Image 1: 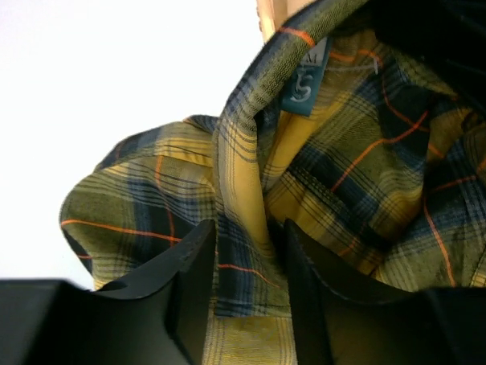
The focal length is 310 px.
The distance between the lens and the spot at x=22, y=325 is 1.3 inches.
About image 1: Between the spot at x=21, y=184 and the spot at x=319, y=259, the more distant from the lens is the spot at x=21, y=184.
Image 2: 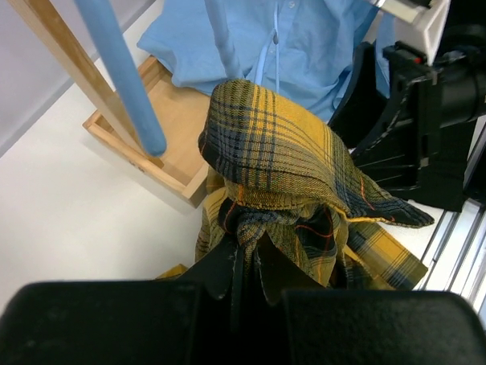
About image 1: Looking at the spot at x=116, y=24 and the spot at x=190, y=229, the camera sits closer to the spot at x=190, y=229.
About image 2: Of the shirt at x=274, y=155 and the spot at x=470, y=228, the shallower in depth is the shirt at x=274, y=155.
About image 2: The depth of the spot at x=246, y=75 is 20.9 inches.
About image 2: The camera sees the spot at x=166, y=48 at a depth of 22.1 inches.
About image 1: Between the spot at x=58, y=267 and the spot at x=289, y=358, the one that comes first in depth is the spot at x=289, y=358.
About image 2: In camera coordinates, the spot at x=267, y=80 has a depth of 20.3 inches.
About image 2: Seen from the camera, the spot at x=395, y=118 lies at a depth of 9.1 inches.
